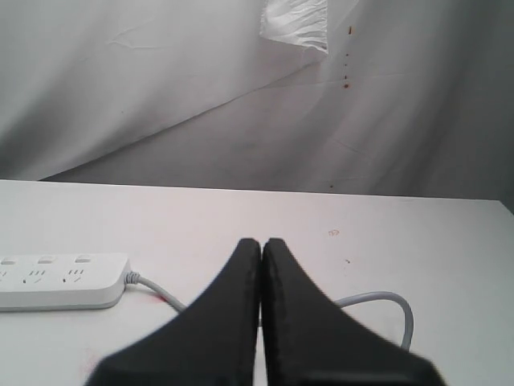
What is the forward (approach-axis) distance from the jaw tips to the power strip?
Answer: 25.2 centimeters
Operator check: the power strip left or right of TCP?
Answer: left
